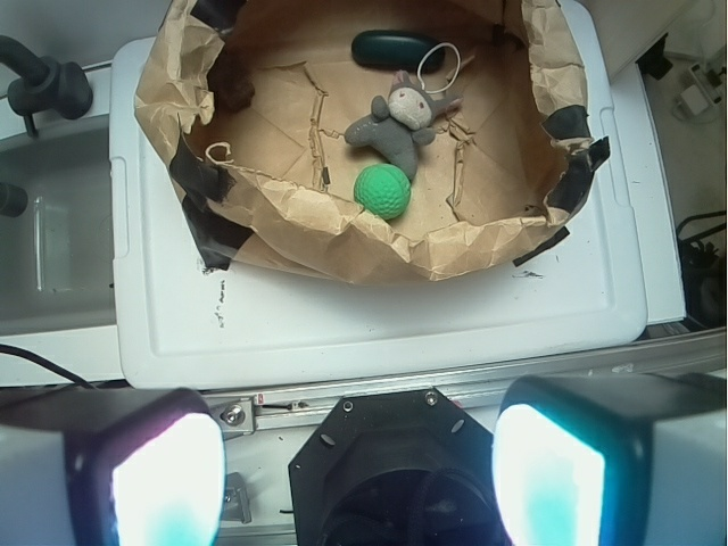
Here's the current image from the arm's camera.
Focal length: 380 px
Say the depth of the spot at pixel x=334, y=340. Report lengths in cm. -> 28 centimeters
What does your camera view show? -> A crumpled brown paper container holding a few small items, including a green ball and a grey plush toy, sits on a white plastic lid beside a sink, with my gripper at the bottom of the view.
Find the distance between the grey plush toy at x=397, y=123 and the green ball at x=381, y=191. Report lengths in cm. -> 5 centimeters
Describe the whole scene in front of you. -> An open brown paper container with black tape on its edges rests on a white plastic surface, and inside it are a grey plush toy, a textured green ball and a dark green rounded object. To the left is a grey sink with a dark faucet. Parts of my gripper, with brightly lit inner faces, are visible along the bottom edge.
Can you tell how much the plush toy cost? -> No, the photo can't show its price.
